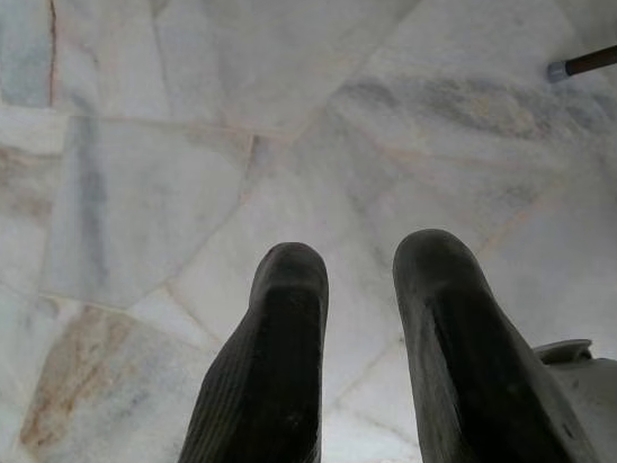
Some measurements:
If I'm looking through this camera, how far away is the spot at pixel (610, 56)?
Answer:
54.9 cm
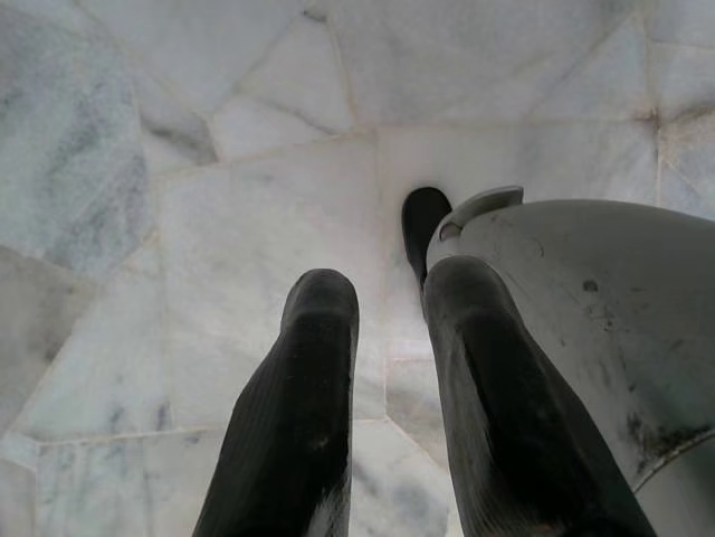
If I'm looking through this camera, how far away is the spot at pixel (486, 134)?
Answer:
60.3 cm
